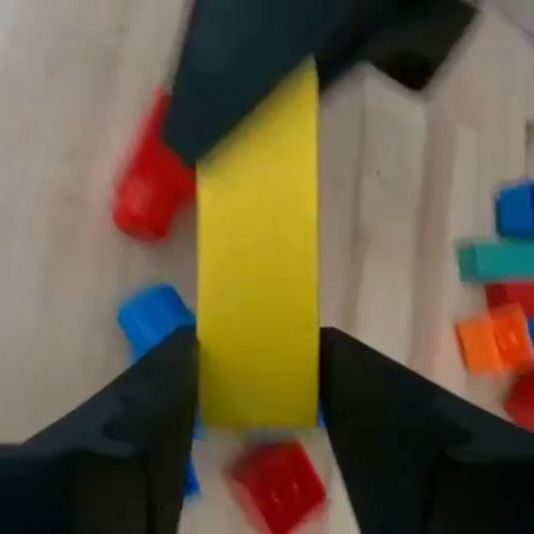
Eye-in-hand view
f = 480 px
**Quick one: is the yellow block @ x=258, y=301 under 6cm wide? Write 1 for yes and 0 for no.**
1

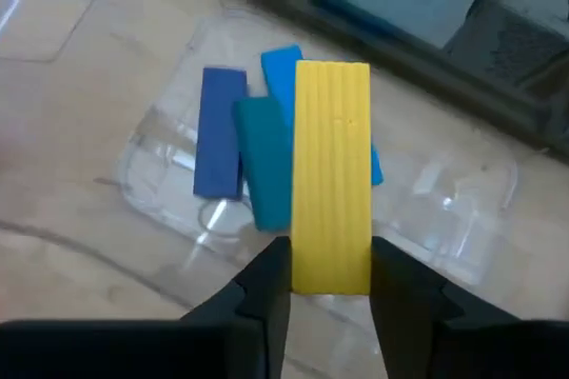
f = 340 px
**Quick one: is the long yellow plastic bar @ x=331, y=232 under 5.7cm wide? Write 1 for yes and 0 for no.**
1

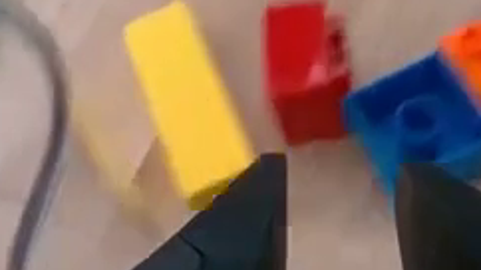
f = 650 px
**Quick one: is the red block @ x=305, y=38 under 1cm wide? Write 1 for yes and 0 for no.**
0

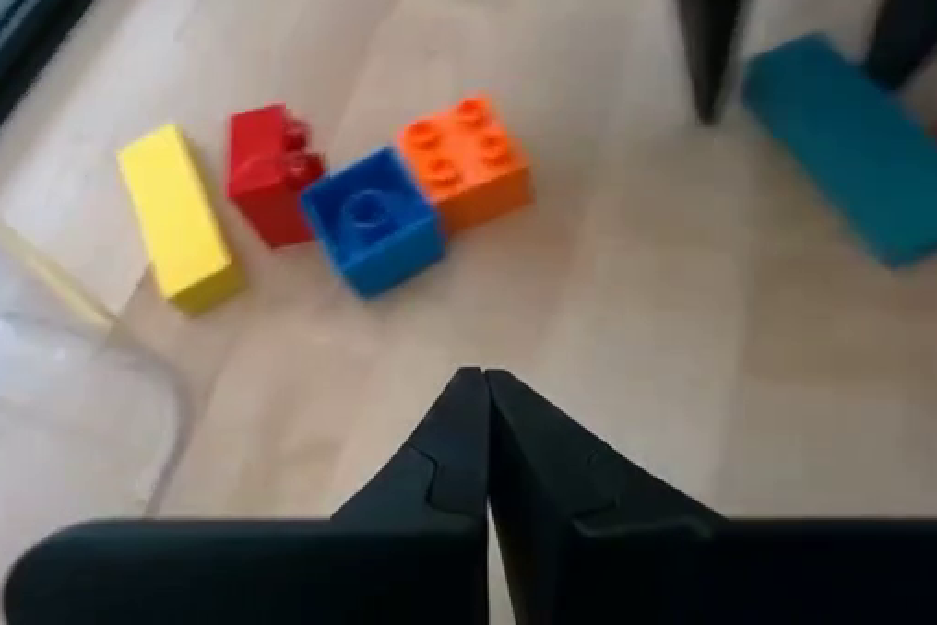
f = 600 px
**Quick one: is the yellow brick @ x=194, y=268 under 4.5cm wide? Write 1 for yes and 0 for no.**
1

